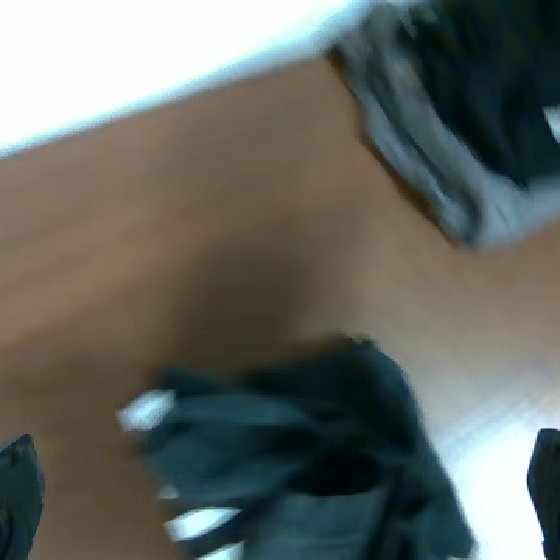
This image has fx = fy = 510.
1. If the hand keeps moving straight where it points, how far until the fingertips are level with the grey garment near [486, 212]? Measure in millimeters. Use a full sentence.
Counting only the direction the gripper points, the grey garment near [486, 212] is ahead of the jaw tips by 383 millimetres.
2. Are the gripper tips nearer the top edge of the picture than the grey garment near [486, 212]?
No.
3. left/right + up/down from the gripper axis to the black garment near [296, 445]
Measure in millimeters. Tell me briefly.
The gripper should go 5 millimetres right and 152 millimetres down.
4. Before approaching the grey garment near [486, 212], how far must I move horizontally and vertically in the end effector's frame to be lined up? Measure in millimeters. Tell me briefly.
Move the gripper 184 millimetres right and 78 millimetres down.
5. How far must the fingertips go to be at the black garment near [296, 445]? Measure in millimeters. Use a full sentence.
The gap between the jaw tips and the black garment near [296, 445] is about 222 millimetres.
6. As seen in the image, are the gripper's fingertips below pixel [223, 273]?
Yes.
